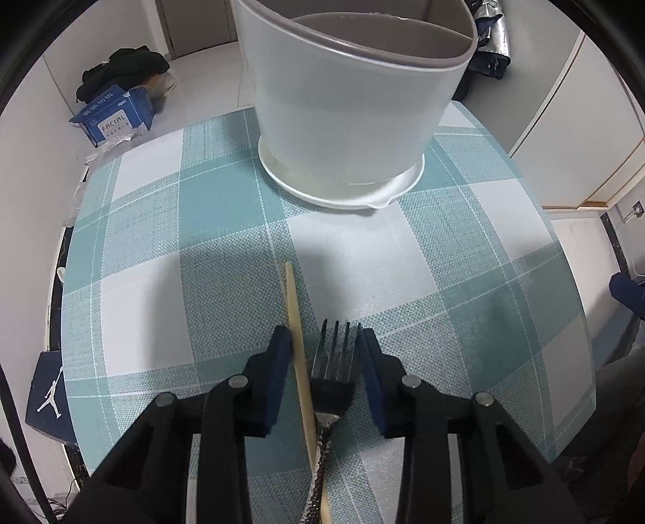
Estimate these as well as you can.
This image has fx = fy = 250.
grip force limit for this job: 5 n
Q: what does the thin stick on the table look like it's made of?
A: it looks like it's made of wood or bamboo.
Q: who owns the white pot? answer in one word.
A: unknown
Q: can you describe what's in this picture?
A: a two-fingered gripper is over a table with a teal and white checked cloth, with a fork and a thin stick between its fingers and a big white pot on a saucer behind them.
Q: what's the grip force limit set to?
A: it's set to 5 n
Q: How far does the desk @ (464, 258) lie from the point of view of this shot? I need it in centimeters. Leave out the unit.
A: 18.5
